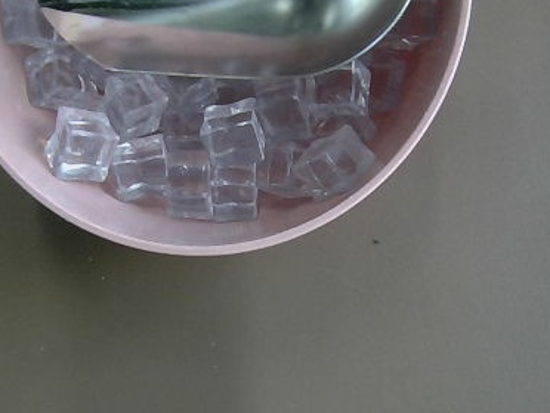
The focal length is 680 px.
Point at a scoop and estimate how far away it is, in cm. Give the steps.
Position in the image: (182, 6)
Endpoints: (43, 8), (404, 8)
Size in pixels = 404 − 43 = 361 px
Physical size ≈ 13.9 cm
Depth = focal length × physical size / size in pixels = 680 × 13.9 / 361 = 26.2 cm
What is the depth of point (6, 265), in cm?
35.7
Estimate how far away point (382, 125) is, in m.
0.289
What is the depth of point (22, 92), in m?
0.293
